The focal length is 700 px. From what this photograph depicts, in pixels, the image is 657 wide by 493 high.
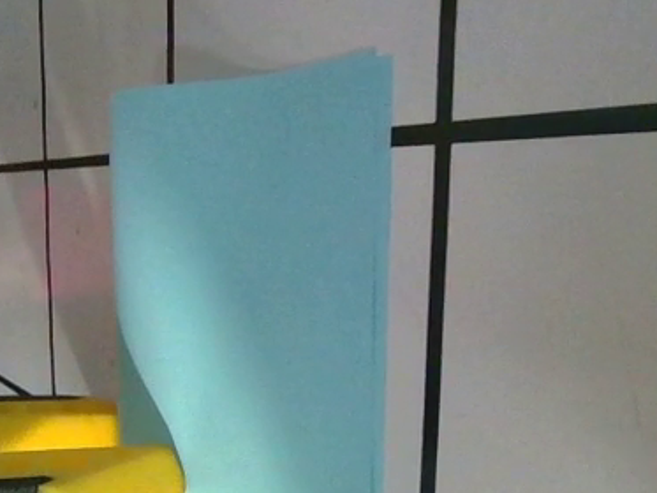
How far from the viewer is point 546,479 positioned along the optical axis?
0.366 feet

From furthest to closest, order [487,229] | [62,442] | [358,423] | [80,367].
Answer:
[80,367]
[62,442]
[358,423]
[487,229]

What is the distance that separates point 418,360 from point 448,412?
0.039ft

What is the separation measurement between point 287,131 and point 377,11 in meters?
0.035

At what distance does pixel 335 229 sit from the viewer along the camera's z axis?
0.150m

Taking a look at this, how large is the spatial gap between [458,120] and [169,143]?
0.336ft

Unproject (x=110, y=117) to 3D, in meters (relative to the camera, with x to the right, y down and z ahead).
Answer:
(-0.070, -0.041, 0.230)

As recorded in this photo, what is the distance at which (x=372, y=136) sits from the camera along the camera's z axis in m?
0.141

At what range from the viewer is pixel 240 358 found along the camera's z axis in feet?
0.586

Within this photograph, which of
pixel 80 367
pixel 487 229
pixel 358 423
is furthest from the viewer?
pixel 80 367

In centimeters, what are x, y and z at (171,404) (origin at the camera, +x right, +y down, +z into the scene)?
(-4.6, 4.7, 20.3)

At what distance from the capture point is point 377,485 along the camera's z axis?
14.1 centimetres

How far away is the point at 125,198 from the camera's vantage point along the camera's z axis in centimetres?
22.1

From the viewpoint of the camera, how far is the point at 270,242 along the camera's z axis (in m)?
0.167

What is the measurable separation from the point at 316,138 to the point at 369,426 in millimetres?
63

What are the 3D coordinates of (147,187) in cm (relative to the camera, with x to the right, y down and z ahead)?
(-5.4, -1.7, 21.2)

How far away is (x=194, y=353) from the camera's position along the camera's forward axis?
0.194 meters

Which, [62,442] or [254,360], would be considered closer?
[254,360]

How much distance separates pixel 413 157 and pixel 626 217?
0.044 meters

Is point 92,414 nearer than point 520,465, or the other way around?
point 520,465

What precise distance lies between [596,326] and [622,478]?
2.3 centimetres

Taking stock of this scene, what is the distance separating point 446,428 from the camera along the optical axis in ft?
0.419

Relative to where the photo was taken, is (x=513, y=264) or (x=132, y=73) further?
(x=132, y=73)
